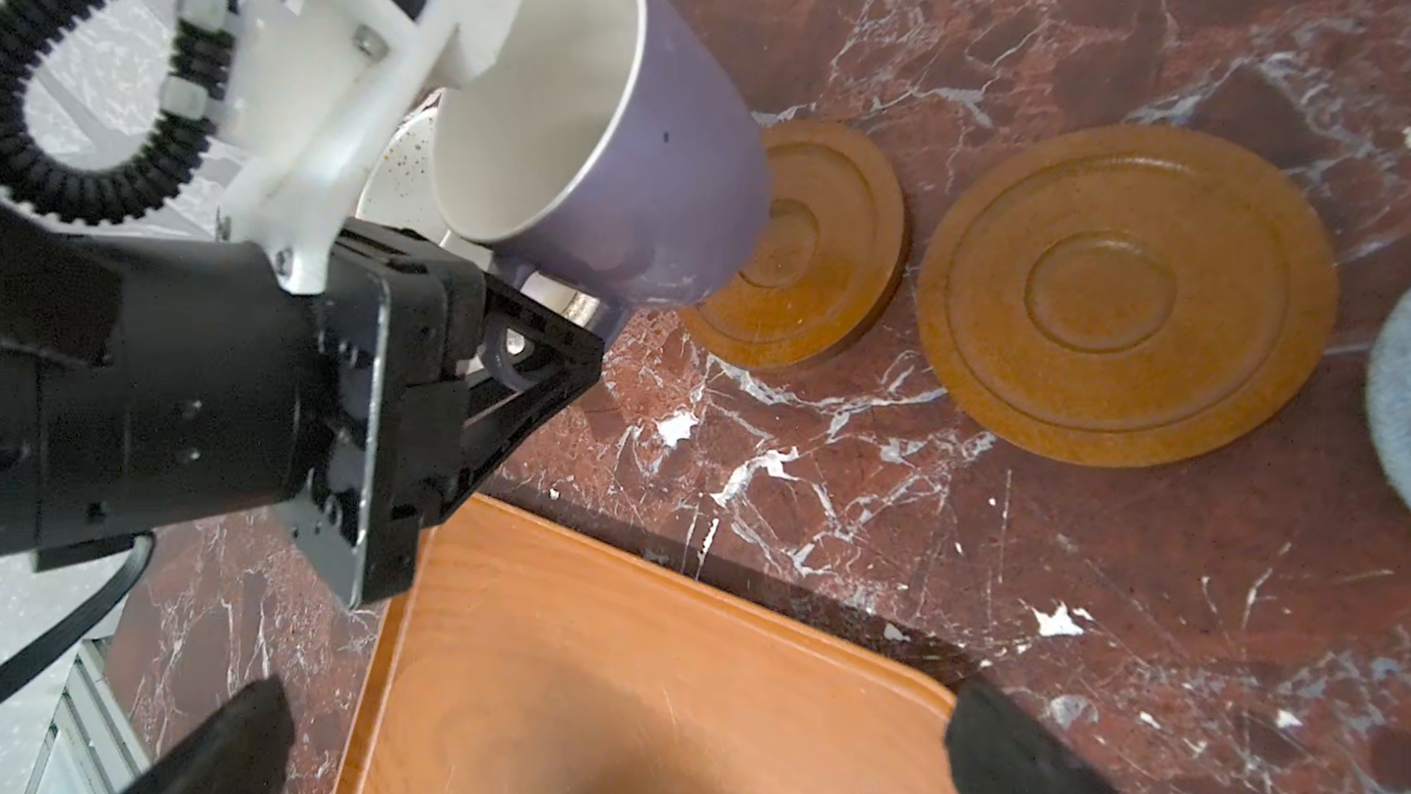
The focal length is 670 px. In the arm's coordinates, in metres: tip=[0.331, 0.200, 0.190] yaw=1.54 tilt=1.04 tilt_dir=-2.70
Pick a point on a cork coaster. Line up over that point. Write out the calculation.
Cork coaster: at (1129, 269)
Spot straight below the gripper: (913, 669)
Gap right in the image ~ 0.086 m
Gap up in the image ~ 0.112 m
Image right, in the arm's axes = (cos(yaw), sin(yaw)) = (cos(1.54), sin(1.54)) = (0.031, 1.000)
Image up, in the arm's axes = (-sin(yaw), cos(yaw)) = (-1.000, 0.031)
Move = gap right * image right + gap up * image up = 0.086 * (0.031, 1.000) + 0.112 * (-1.000, 0.031) = (-0.109, 0.089) m
Goal = tip + move = (0.331, 0.200) + (-0.109, 0.089) = (0.222, 0.289) m
Distance to move = sqrt((-0.109)**2 + 0.089**2) = 0.141 m
Lined up before moving (within 0.02 m)? 0.141 >= 0.02, so no
